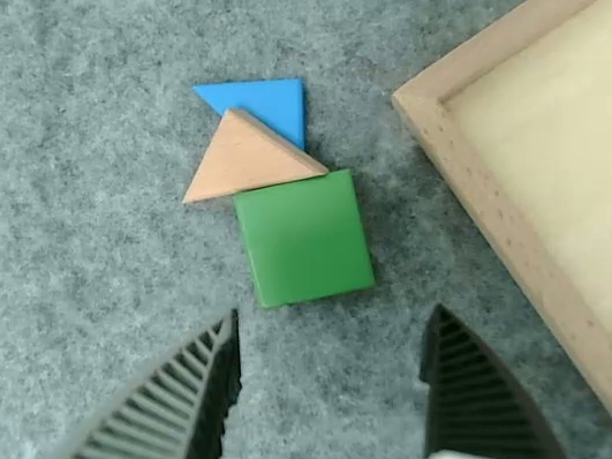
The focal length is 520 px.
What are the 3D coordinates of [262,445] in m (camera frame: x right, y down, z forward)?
(-0.013, 0.062, 0.147)

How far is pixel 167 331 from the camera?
15.3 centimetres

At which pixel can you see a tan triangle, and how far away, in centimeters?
[251, 157], 13.8 centimeters

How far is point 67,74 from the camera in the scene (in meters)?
0.162

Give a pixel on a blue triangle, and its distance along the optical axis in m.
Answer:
(267, 98), 0.147 m

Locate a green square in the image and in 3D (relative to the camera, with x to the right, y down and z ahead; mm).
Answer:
[304,238], at (0, 2, 138)

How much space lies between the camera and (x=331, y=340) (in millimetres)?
147

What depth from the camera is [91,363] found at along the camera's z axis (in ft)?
0.510

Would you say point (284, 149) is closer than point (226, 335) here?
No

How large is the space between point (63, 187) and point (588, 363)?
0.156 meters

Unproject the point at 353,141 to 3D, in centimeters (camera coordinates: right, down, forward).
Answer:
(1.3, -2.5, 15.0)

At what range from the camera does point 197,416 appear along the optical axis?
0.282 feet

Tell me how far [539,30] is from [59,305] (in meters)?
0.158

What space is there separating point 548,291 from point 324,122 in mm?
75

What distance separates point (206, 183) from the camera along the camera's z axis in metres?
0.144

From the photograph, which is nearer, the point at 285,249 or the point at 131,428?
the point at 131,428

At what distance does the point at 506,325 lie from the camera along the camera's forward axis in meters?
0.142

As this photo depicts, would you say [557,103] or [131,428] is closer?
[131,428]

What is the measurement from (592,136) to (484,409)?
3.43 inches

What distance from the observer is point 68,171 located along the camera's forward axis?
0.526 feet
